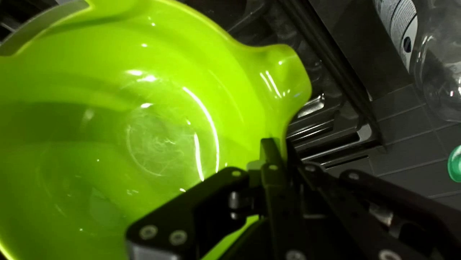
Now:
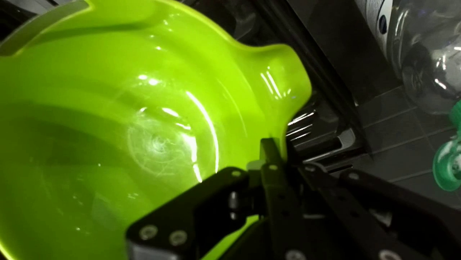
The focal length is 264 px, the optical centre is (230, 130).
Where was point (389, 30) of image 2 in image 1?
[413, 51]
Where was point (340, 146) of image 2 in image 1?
[358, 139]
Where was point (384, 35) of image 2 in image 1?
[408, 54]
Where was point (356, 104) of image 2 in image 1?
[370, 99]
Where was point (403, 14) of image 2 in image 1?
[427, 38]
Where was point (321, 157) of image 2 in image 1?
[339, 149]
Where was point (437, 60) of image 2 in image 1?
[455, 81]
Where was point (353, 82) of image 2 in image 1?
[369, 80]
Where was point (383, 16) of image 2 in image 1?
[408, 37]
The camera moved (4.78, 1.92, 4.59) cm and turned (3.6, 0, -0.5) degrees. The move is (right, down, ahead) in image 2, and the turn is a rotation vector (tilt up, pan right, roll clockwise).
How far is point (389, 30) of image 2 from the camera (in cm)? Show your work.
In image 1: (413, 51)
Lens distortion: small
Corrected for the turn = (413, 51) rotated by (-3.6, 0, 0.5) degrees = (411, 70)
Parallax in y = 70 − 30 = 40 px
Pixels from centre = 70 − 130 = -60 px
Depth = (focal length × move down − pixels from centre × move ahead) ÷ parallax = (264 × 1.92 − (-60) × 4.59) ÷ 40 = (506.88 − (-275.4)) ÷ 40 = 782.28 ÷ 40 = 19.6 cm
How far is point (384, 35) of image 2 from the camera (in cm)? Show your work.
In image 1: (408, 54)
Lens distortion: small
Corrected for the turn = (408, 54) rotated by (-3.6, 0, 0.5) degrees = (406, 73)
Parallax in y = 73 − 35 = 38 px
Pixels from centre = 73 − 130 = -57 px
Depth = (focal length × move down − pixels from centre × move ahead) ÷ parallax = (264 × 1.92 − (-57) × 4.59) ÷ 38 = (506.88 − (-261.63)) ÷ 38 = 768.51 ÷ 38 = 20.2 cm
